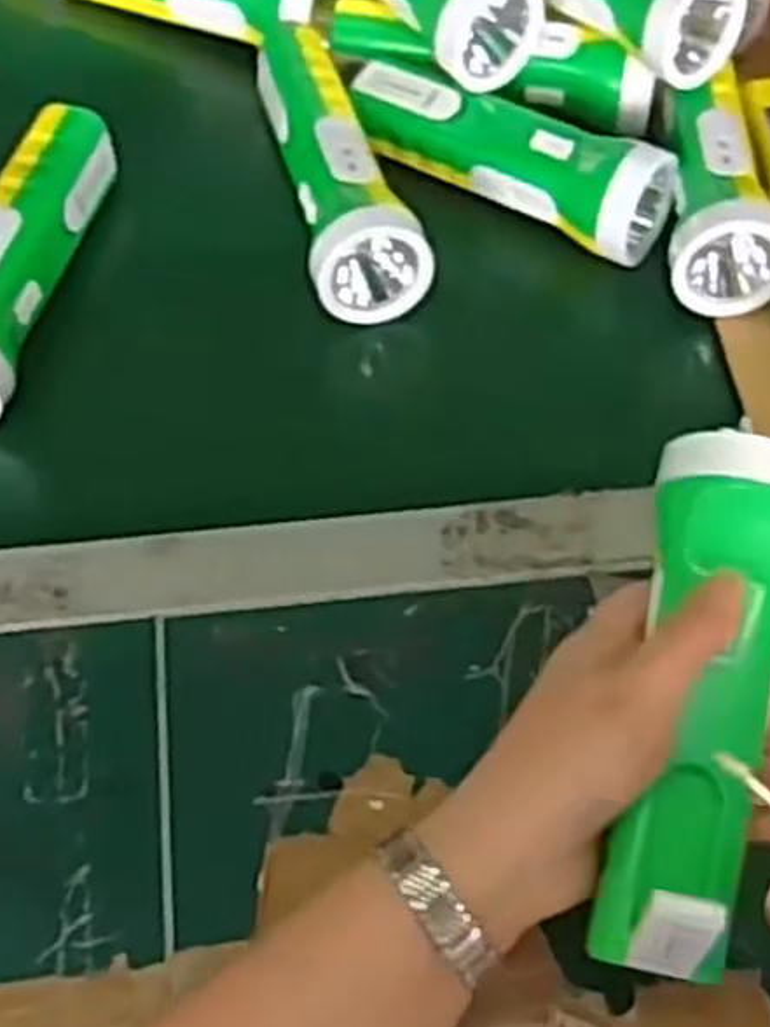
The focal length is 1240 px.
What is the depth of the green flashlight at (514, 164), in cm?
60.0
